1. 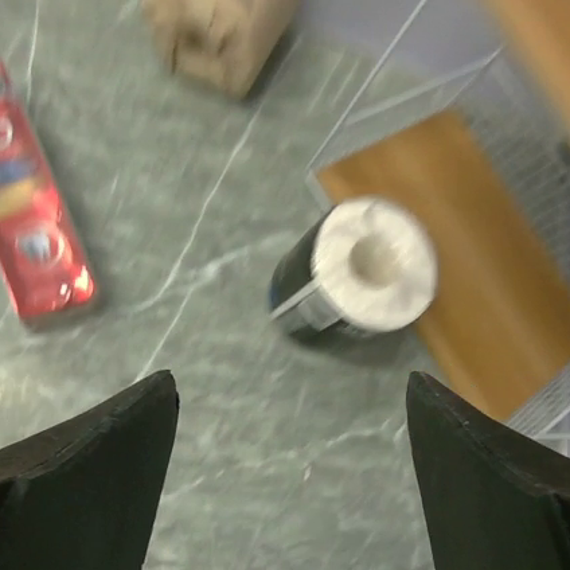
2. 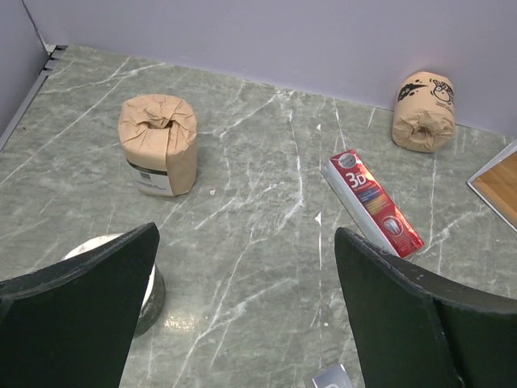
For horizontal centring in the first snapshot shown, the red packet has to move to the right.
